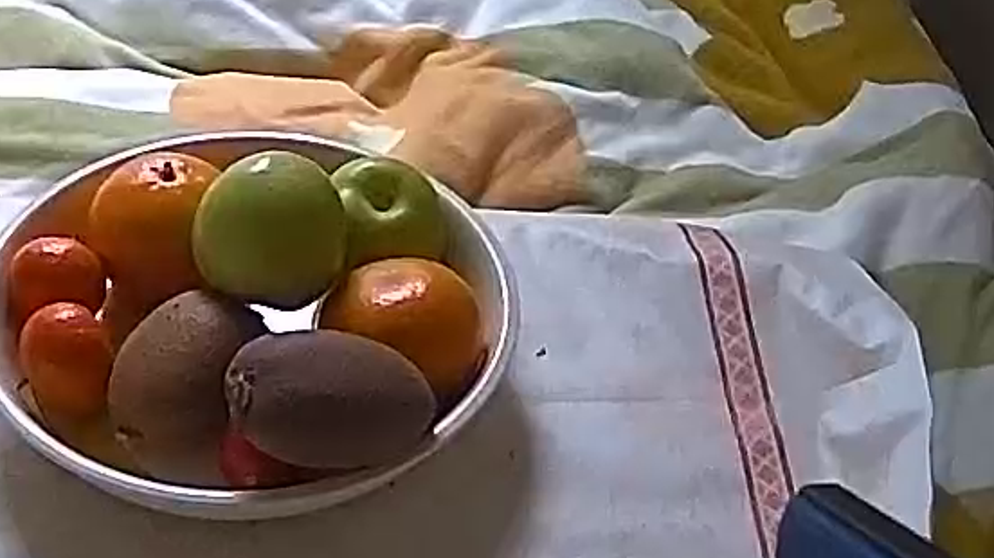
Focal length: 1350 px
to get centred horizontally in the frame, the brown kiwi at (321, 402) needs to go right.
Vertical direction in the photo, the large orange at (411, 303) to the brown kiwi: down.
